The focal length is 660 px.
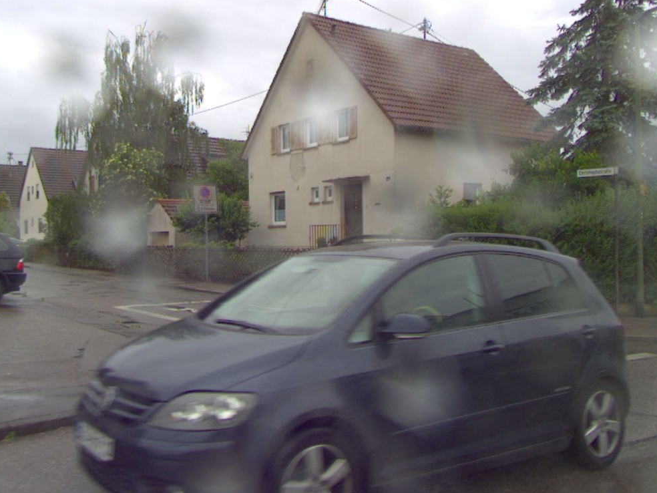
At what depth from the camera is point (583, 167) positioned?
15.4 m

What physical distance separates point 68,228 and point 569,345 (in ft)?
126

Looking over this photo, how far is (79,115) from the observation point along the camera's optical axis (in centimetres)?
3274

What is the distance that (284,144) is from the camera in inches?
1067

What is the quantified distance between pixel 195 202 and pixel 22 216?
4010 cm

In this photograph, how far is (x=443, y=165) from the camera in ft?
79.7

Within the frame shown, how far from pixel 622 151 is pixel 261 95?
14.4m

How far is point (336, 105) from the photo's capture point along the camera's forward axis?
80.5 feet

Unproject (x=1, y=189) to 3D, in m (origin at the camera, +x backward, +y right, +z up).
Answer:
(-57.78, -30.78, 5.15)

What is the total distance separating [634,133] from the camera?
17.7 metres

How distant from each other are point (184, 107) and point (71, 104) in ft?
20.0

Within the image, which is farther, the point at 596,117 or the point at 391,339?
the point at 596,117

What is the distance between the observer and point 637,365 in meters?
5.22

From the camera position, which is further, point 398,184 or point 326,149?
point 326,149

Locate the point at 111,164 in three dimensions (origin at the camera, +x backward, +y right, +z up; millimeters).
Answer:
(-30441, -10461, 3809)

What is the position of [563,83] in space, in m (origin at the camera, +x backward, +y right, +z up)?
(-17.90, 5.82, 3.98)

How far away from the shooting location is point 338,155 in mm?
24427

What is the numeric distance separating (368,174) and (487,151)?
207 inches

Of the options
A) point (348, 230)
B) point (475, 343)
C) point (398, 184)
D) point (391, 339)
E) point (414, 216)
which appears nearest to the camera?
point (391, 339)

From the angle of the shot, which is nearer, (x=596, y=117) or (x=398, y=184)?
(x=596, y=117)

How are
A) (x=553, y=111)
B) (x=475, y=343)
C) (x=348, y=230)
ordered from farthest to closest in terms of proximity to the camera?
(x=348, y=230)
(x=553, y=111)
(x=475, y=343)

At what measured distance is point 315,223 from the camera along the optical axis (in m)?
25.4

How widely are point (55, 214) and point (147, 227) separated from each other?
11.2 meters
